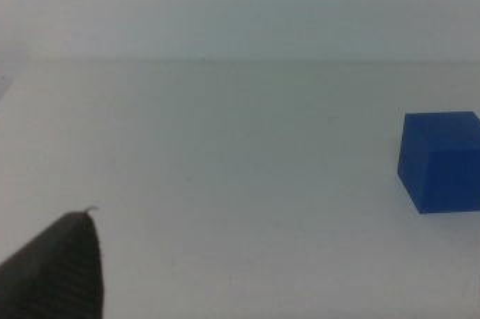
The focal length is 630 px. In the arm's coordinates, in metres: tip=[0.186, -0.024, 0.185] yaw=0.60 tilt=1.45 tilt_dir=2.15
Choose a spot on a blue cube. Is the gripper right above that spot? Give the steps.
Blue cube: at (450, 163)
Where the gripper would land: below the image
Gap right in the image ≈ 0.125 m
Gap up in the image ≈ 0.251 m
Image right, in the arm's axes = (cos(yaw), sin(yaw)) = (cos(0.60), sin(0.60)) = (0.825, 0.565)
Image up, in the arm's axes = (-sin(yaw), cos(yaw)) = (-0.565, 0.825)
Move = gap right * image right + gap up * image up = 0.125 * (0.825, 0.565) + 0.251 * (-0.565, 0.825) = (-0.039, 0.278) m
New position = tip + move = (0.186, -0.024) + (-0.039, 0.278) = (0.147, 0.254) m
Length of the move = sqrt((-0.039)^2 + 0.278^2) = 0.281 m
Lined up (within 0.02 m)? 0.281 >= 0.02, so no
